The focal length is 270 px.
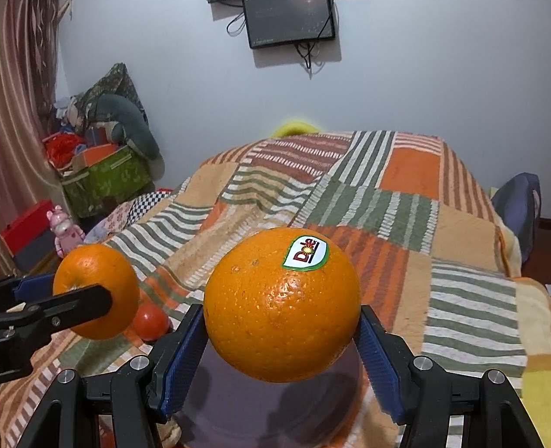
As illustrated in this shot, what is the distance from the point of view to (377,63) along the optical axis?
0.999 metres

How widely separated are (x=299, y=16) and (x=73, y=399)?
1.289 meters

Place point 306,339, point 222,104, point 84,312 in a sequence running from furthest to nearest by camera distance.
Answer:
point 222,104
point 84,312
point 306,339

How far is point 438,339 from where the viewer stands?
20.9cm

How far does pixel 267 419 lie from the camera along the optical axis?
0.593ft

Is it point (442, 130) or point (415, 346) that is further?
point (442, 130)

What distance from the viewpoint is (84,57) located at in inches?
49.15

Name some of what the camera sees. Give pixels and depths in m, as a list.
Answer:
- striped patchwork blanket (374,199): 0.428 m
- tomato (151,321): 0.272 m

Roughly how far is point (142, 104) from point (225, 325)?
1.714 m

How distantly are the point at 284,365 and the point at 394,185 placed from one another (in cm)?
44.2

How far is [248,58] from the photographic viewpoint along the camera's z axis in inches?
44.66

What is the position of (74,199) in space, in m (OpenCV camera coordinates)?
(-1.224, -0.172, 1.300)

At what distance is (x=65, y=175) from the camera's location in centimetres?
122.6

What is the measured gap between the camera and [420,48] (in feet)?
2.922

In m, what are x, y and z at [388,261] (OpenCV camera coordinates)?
(0.148, 0.047, 0.331)

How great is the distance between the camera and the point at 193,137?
1451 millimetres

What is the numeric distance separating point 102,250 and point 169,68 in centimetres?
149.1

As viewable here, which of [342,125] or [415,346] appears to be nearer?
[415,346]
